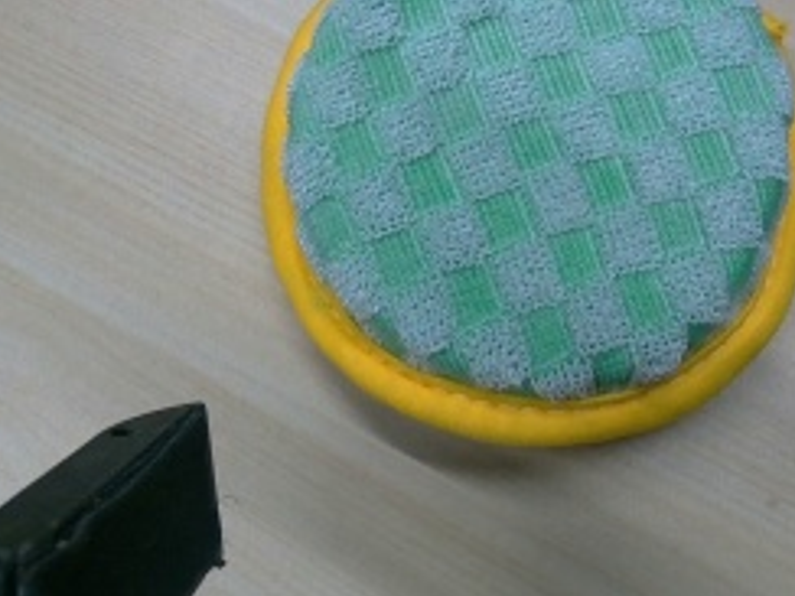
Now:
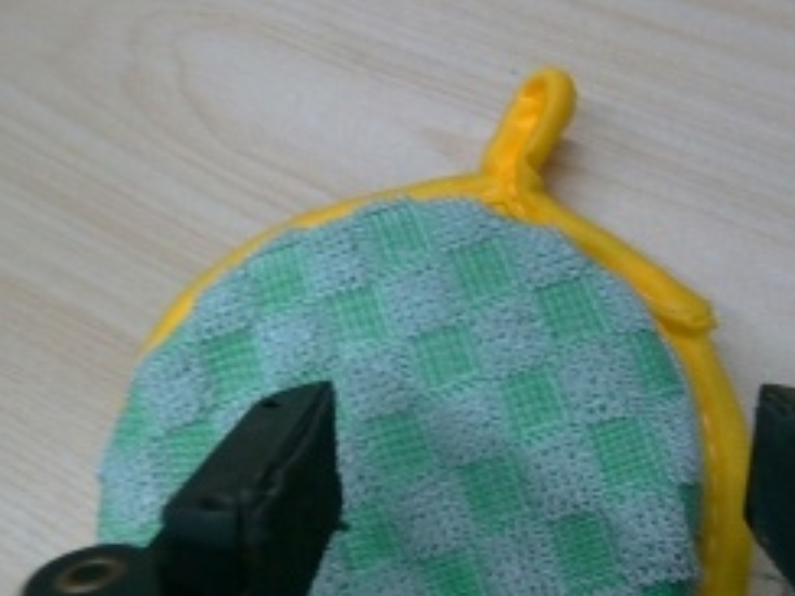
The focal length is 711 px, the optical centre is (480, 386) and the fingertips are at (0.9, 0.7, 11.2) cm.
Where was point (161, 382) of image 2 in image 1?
[356, 14]
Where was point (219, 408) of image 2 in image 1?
[408, 40]
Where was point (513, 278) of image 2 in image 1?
out of view
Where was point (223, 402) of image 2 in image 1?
[411, 35]
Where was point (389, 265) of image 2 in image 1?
out of view
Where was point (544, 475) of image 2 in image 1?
[679, 103]
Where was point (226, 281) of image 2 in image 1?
out of view
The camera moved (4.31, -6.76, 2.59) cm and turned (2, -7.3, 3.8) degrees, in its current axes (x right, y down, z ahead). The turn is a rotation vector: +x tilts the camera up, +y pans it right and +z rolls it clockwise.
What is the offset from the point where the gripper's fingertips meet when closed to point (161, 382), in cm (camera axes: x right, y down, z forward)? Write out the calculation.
Same point in image 1: (356, 14)
Lens distortion: small
With the camera's turn undone = (356, 14) rotated by (-2, 7.3, -3.8) degrees = (426, 56)
Disparity in y = 56 − 382 = -326 px
Pixels from centre = 56 − 386 = -330 px
Depth = (focal length × move down − pixels from centre × move ahead) ÷ disparity = (711 × (-6.76) − (-330) × 2.59) ÷ (-326) = (-4806.36 − (-854.7)) ÷ (-326) = -3951.66 ÷ (-326) = 12.1 cm
Right of the camera = (x − centre x) × depth ÷ focal length = (161 − 480) × 12.1 ÷ 711 = -5.4 cm
Down from the camera = (y − centre y) × depth ÷ focal length = (382 − 386) × 12.1 ÷ 711 = -0.1 cm
From the fingertips = (right, down, depth) − fingertips = (-5.4, -0.1, 12.1) − (0.9, 0.7, 11.2) = (-6.3, -0.8, 0.9) cm
Between the fingers? no
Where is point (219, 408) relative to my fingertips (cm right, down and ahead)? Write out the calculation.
Same point in image 1: (408, 40)
Lens distortion: small
With the camera's turn undone = (408, 40) rotated by (-2, 7.3, -3.8) degrees = (478, 75)
Disparity in y = 75 − 408 = -333 px
Pixels from centre = 75 − 386 = -311 px
Depth = (focal length × move down − pixels from centre × move ahead) ÷ disparity = (711 × (-6.76) − (-311) × 2.59) ÷ (-333) = (-4806.36 − (-805.49)) ÷ (-333) = -4000.87 ÷ (-333) = 12.0 cm
Right of the camera = (x − centre x) × depth ÷ focal length = (219 − 480) × 12.0 ÷ 711 = -4.4 cm
Down from the camera = (y − centre y) × depth ÷ focal length = (408 − 386) × 12.0 ÷ 711 = 0.4 cm
From the fingertips = (right, down, depth) − fingertips = (-4.4, 0.4, 12.0) − (0.9, 0.7, 11.2) = (-5.3, -0.3, 0.8) cm
Between the fingers? no
